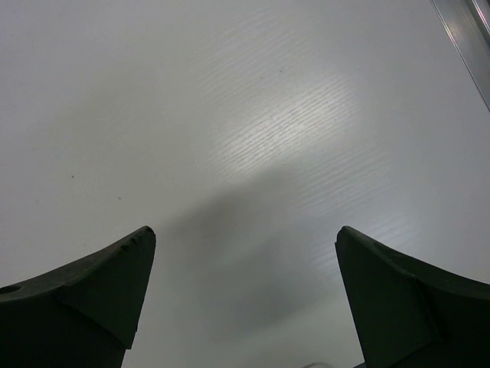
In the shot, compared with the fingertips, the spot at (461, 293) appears lower.
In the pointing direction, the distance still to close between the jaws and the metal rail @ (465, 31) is 0.18 m.
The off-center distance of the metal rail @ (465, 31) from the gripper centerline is 0.18 m to the right.
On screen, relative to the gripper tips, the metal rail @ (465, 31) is higher.
